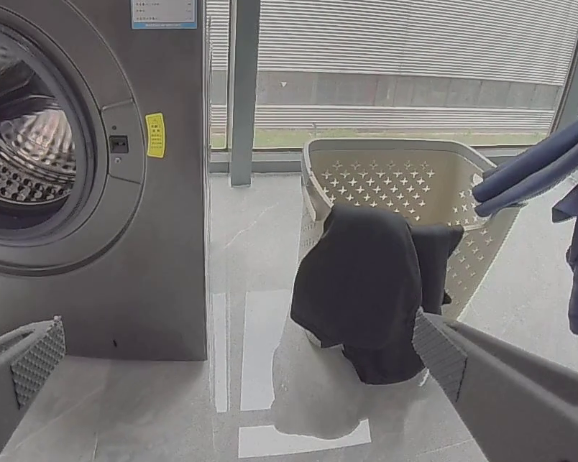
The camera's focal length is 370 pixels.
The depth of the spot at (495,9) exceeds that of the spot at (443,167) by 0.340 metres.
Out of the spot at (245,105) and the spot at (556,52), the one further from the camera is the spot at (556,52).
Depth comparison of the spot at (126,230) and the spot at (246,297): the farther is the spot at (246,297).
Looking through the camera, the spot at (400,112) is about 1.337 metres away.
